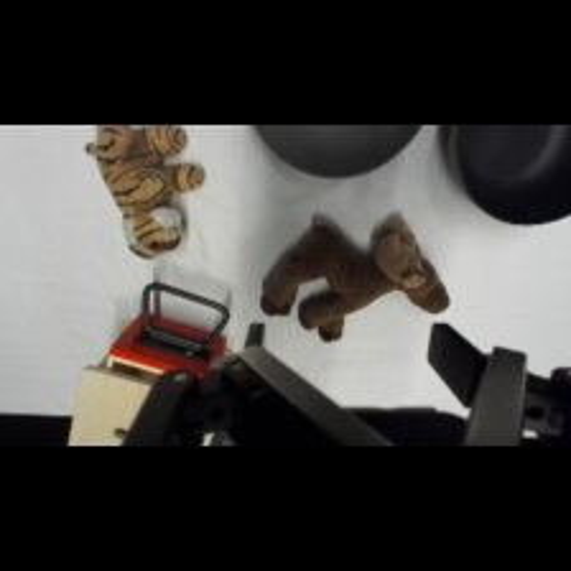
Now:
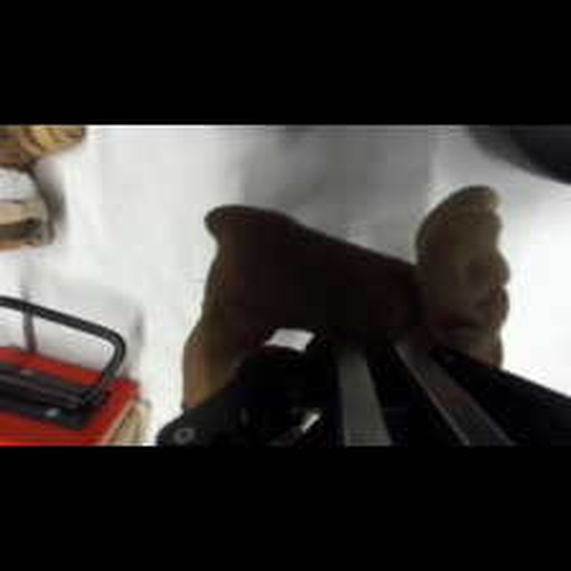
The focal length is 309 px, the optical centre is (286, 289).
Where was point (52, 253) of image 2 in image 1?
[176, 254]
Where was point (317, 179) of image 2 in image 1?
[350, 208]
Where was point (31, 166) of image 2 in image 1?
[168, 199]
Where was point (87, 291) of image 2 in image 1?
[197, 278]
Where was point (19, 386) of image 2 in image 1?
[167, 337]
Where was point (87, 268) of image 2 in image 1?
[198, 263]
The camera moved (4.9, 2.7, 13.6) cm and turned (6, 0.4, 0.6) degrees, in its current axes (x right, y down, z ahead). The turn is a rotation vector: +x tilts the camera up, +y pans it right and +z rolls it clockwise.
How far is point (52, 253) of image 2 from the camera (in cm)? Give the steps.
In image 1: (176, 254)
Lens distortion: small
With the camera's turn undone = (176, 254) rotated by (-6, -0.4, -0.6) degrees = (174, 288)
Disparity in x = 174 − 52 = 122 px
Pixels from centre = 174 − 286 = -112 px
Depth = (focal length × move right − pixels from centre × move ahead) / disparity = (309 × 4.9 − (-112) × 13.6) / 122 = (1514.1 − (-1523.2)) / 122 = 3037.3 / 122 = 24.9 cm
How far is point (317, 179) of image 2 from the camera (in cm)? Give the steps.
In image 1: (350, 208)
Lens distortion: small
With the camera's turn undone = (350, 208) rotated by (-6, -0.4, -0.6) degrees = (346, 241)
Disparity in y = 241 − 179 = 62 px
Pixels from centre = 241 − 289 = -48 px
Depth = (focal length × move down − pixels from centre × move ahead) / disparity = (309 × 2.7 − (-48) × 13.6) / 62 = (834.3 − (-652.8)) / 62 = 1487.1 / 62 = 24.0 cm
